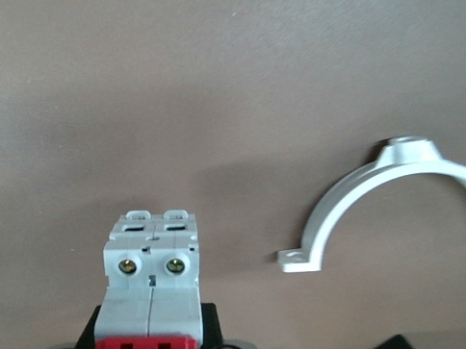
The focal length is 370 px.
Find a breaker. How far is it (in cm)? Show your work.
Position in the image: (148, 330)
Endpoints: (98, 313), (200, 313)
Size in the image = 200 - 98 = 102 px
True size ≈ 3.5 cm
Distance from the camera = focal length · true size / size in the image = 370 · 3.5 / 102 = 12.7 cm
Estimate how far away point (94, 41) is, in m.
0.208
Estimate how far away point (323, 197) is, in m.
0.229
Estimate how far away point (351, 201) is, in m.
0.212
